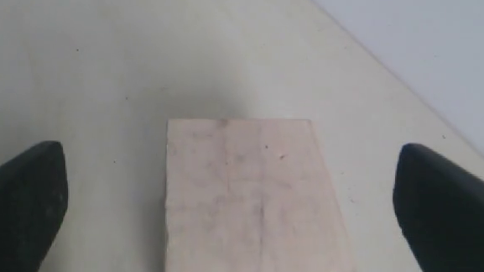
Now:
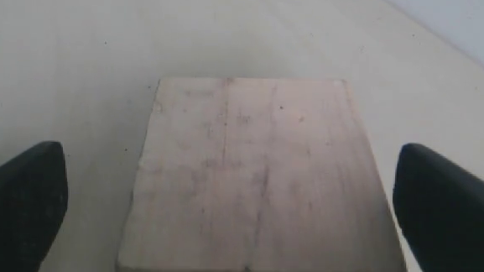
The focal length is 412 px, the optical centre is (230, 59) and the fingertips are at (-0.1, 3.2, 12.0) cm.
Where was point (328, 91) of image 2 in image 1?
[298, 131]
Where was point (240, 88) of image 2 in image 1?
[233, 129]
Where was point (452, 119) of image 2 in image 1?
[379, 126]
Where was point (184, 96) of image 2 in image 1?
[191, 137]
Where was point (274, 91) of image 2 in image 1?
[259, 132]
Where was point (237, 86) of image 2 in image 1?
[231, 128]
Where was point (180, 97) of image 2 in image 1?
[188, 139]
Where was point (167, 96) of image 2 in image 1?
[177, 138]
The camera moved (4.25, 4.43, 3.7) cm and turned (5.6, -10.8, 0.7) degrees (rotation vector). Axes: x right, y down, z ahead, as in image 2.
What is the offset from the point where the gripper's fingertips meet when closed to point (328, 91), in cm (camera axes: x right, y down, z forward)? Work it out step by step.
Match in image 1: (298, 131)
Lens distortion: small
Without the rotation = (298, 131) rotated by (-5.6, 10.8, -0.7) degrees = (385, 177)
Shift in y = 177 - 91 = 86 px
Pixels from centre = 177 - 59 = 118 px
Depth = (focal length × move down - pixels from centre × move ahead) / shift = (412 × 4.43 - 118 × 3.7) / 86 = (1825.16 - 436.6) / 86 = 1388.56 / 86 = 16.1 cm
Right of the camera = (x - centre x) × depth / focal length = (328 - 230) × 16.1 / 412 = 3.8 cm
Down from the camera = (y - centre y) × depth / focal length = (91 - 59) × 16.1 / 412 = 1.3 cm
Offset = (right, down, depth) - fingertips = (3.8, 1.3, 16.1) - (-0.1, 3.2, 12.0) = (3.9, -1.9, 4.1) cm
Between the fingers? no
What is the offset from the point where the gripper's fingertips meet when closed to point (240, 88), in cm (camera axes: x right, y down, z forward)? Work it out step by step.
Match in image 1: (233, 129)
Lens distortion: small
Without the rotation = (233, 129) rotated by (-5.6, 10.8, -0.7) degrees = (314, 173)
Shift in y = 173 - 88 = 85 px
Pixels from centre = 173 - 59 = 114 px
Depth = (focal length × move down - pixels from centre × move ahead) / shift = (412 × 4.43 - 114 × 3.7) / 85 = (1825.16 - 421.8) / 85 = 1403.36 / 85 = 16.5 cm
Right of the camera = (x - centre x) × depth / focal length = (240 - 230) × 16.5 / 412 = 0.4 cm
Down from the camera = (y - centre y) × depth / focal length = (88 - 59) × 16.5 / 412 = 1.2 cm
Offset = (right, down, depth) - fingertips = (0.4, 1.2, 16.5) - (-0.1, 3.2, 12.0) = (0.5, -2.0, 4.5) cm
Between the fingers? no
